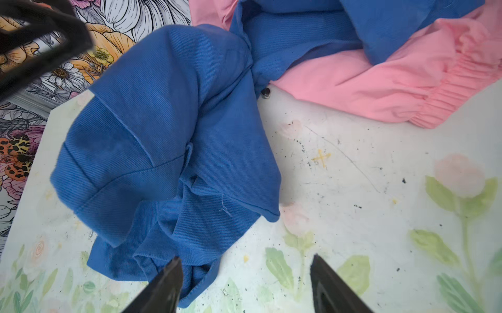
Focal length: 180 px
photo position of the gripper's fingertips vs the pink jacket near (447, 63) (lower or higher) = lower
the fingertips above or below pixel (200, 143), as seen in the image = below
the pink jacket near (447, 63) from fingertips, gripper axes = 19.3 centimetres right, then 9.3 centimetres up, then 12.7 centimetres forward
